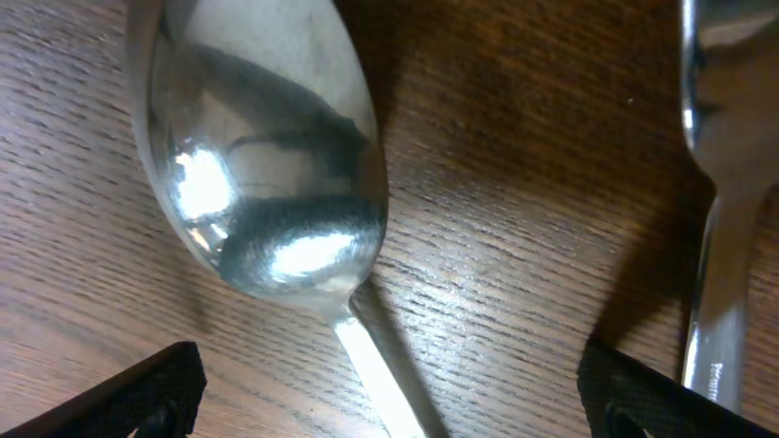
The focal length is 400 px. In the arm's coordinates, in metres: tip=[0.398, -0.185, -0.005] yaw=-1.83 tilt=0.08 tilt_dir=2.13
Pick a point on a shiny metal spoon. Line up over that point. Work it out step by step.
Shiny metal spoon: pixel (256, 125)
Where the gripper would land: (386, 349)
Gap right in the image ~ -0.017 m
Gap up in the image ~ 0.061 m
Image right, in the arm's axes = (cos(yaw), sin(yaw)) = (cos(-1.83), sin(-1.83)) = (-0.256, -0.967)
Image up, in the arm's axes = (-sin(yaw), cos(yaw)) = (0.967, -0.256)
Move = gap right * image right + gap up * image up = -0.017 * (-0.256, -0.967) + 0.061 * (0.967, -0.256) = (0.063, 0.001) m
Goal = tip + move = (0.398, -0.185) + (0.063, 0.001) = (0.461, -0.184) m
Length of the move = sqrt(0.063**2 + 0.001**2) = 0.063 m
Lined up before the move (within 0.02 m)? 0.063 >= 0.02, so no
